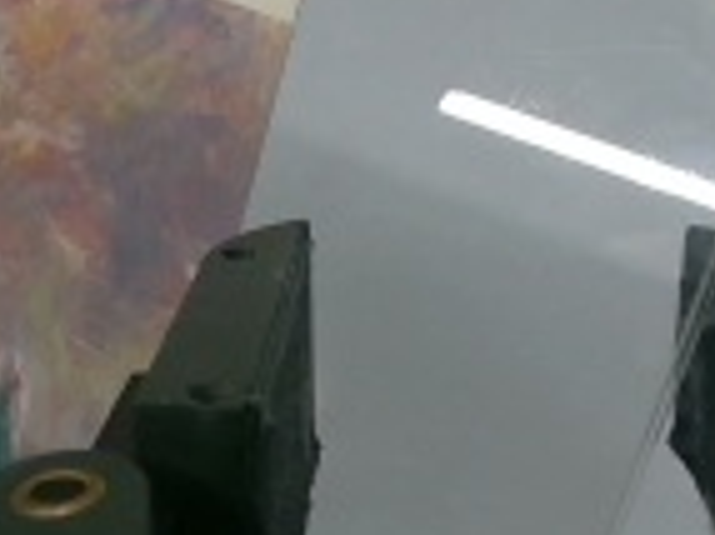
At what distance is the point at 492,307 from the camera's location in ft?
0.393

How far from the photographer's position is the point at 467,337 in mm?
122

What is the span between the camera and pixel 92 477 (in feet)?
0.232

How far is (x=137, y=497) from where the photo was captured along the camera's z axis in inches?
2.70

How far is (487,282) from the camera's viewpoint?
12.0 cm

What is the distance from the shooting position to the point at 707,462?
9.3 centimetres

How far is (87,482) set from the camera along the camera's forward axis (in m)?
0.070

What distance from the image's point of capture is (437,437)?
0.399 ft
